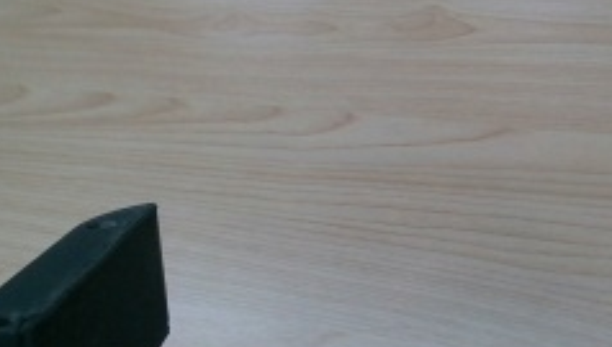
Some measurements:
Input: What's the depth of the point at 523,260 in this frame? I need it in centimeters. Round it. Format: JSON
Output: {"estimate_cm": 19}
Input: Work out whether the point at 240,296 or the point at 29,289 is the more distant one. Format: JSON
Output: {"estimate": "point at 240,296"}
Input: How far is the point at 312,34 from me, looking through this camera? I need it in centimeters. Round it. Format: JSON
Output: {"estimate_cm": 28}
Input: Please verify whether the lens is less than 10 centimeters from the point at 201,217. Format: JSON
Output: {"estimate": false}
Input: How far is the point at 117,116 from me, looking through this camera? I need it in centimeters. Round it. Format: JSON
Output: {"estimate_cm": 27}
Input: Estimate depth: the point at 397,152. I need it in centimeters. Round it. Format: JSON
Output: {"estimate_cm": 23}
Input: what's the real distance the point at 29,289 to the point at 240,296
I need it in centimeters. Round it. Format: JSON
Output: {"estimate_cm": 13}
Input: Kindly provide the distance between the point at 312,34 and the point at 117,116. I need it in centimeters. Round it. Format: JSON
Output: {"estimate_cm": 10}
